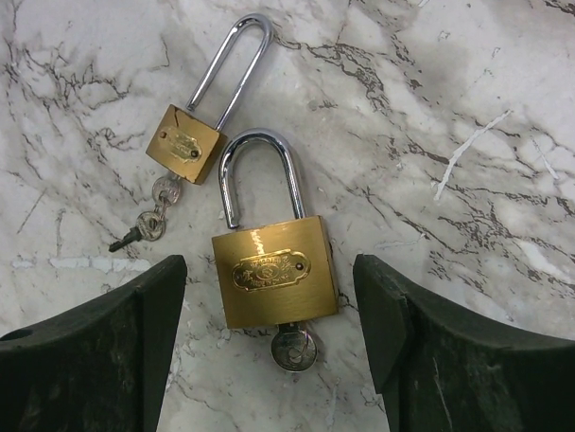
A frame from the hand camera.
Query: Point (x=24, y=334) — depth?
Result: 7.5 cm.
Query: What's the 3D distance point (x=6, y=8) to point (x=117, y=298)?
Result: 21.8 cm.
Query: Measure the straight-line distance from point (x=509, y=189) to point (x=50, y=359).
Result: 15.0 cm.
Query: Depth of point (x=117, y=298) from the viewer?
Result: 9.8 cm.
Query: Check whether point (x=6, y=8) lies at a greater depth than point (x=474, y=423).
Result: Yes.
